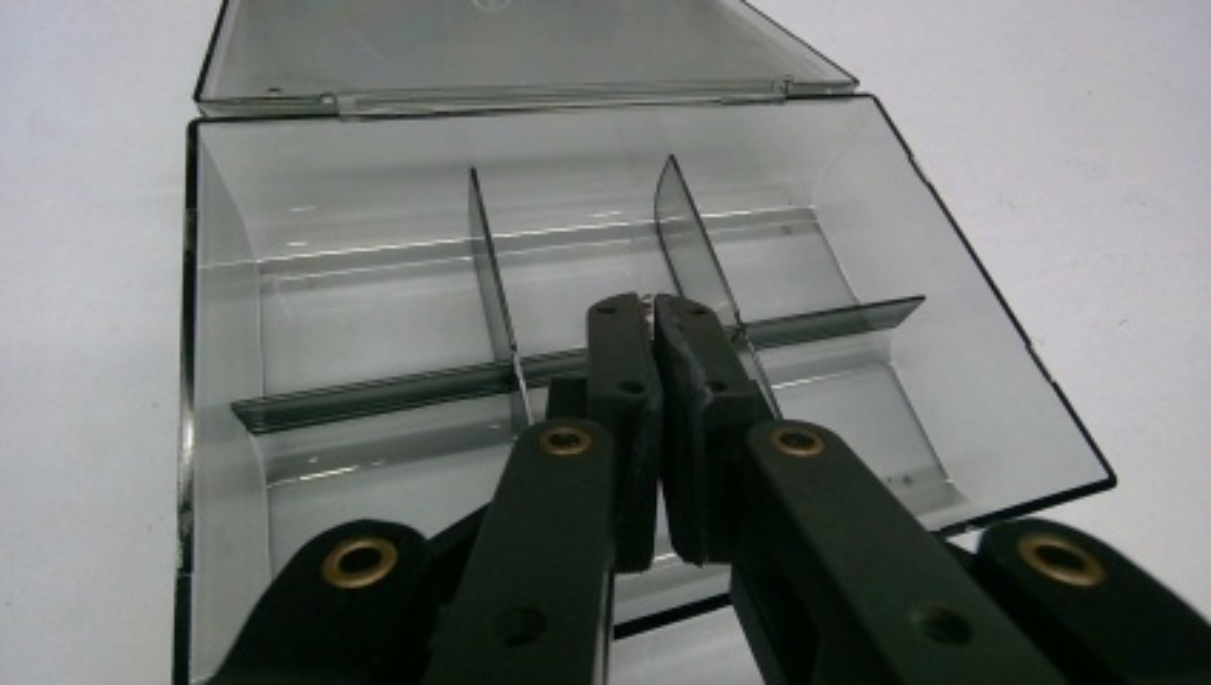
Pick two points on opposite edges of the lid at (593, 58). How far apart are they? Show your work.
Physical size ≈ 18.1 cm
Opposite edges: (207, 58), (823, 58)
Size in pixels = 823 - 207 = 616 px
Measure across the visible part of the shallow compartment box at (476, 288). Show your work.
Physical size ≈ 18.1 cm
Opposite edges: (184, 347), (934, 197)
Size in pixels = sqrt((934 - 184)^2 + (347 - 197)^2) = 765 px
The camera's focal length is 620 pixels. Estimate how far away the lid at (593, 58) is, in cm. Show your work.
Distance = focal length * physical size / size in pixels = 620 * 18.1 / 616 = 18.2 cm
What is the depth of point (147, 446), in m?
0.142
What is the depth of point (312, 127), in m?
0.143
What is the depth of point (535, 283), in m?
0.182
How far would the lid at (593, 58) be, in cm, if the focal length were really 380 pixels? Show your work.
Distance = focal length * physical size / size in pixels = 380 * 18.1 / 616 = 11.2 cm
